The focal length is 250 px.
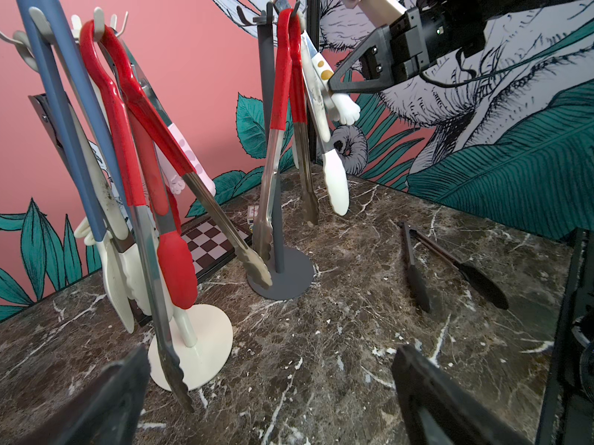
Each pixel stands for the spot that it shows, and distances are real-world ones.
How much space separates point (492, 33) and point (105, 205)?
30.24 inches

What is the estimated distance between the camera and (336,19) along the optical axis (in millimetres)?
756

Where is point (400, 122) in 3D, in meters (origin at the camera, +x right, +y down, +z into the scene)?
(0.298, -0.275, 0.767)

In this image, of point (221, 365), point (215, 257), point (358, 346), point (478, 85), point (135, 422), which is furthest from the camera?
point (478, 85)

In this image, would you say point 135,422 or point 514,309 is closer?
point 135,422

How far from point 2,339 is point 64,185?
28.8 cm

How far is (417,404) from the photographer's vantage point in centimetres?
8.8

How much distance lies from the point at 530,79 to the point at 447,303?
1.533 feet

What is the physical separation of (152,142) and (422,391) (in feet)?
0.770

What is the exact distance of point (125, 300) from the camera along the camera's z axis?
22.9 centimetres

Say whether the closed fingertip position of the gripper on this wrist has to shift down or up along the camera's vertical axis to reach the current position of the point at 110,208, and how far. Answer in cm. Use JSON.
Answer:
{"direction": "up", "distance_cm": 5.9}

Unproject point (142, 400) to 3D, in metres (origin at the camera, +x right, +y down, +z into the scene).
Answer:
(-0.056, 0.061, 0.086)

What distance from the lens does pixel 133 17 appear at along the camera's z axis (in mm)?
465

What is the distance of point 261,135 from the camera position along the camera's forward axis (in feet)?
2.710

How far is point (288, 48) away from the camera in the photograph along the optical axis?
0.279m

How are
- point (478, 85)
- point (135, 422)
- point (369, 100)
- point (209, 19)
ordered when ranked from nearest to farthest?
point (135, 422) → point (209, 19) → point (478, 85) → point (369, 100)

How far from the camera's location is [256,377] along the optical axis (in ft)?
1.221

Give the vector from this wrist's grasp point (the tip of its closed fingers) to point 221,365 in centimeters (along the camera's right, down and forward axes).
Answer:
(-10.6, 15.9, 28.3)

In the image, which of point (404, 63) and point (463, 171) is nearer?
point (404, 63)

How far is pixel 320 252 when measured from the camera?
57.8 centimetres

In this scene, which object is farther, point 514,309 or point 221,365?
point 514,309

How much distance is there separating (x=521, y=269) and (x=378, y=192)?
0.347m

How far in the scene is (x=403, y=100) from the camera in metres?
0.735

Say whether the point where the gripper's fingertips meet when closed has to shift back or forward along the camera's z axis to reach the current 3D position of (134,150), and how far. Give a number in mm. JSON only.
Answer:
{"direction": "forward", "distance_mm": 74}

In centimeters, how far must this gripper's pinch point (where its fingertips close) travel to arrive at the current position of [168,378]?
16.7

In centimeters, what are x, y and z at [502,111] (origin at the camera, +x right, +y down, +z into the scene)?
(45.6, -23.4, 61.5)

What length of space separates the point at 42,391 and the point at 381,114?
3.158ft
